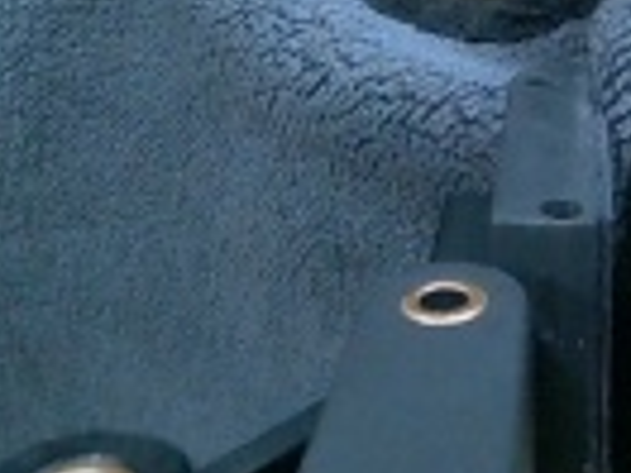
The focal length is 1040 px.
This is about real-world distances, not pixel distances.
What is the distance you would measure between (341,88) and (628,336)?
4.5 centimetres

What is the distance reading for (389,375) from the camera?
0.061 meters

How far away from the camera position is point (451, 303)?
69 millimetres

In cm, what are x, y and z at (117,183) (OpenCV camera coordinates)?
(-2.6, -0.8, 15.3)

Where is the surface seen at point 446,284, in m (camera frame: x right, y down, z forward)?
(0.009, 0.003, 0.068)

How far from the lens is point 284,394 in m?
0.127

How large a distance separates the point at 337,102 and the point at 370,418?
0.060m

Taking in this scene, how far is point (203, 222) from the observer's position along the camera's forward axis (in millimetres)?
138

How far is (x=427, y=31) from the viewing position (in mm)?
109

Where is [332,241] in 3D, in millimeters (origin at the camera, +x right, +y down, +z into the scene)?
(2, 0, 119)

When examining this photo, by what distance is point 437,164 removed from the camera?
10.3cm

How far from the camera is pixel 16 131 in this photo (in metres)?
0.171

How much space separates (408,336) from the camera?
6.3 centimetres

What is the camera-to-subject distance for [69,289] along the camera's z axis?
15.6 centimetres
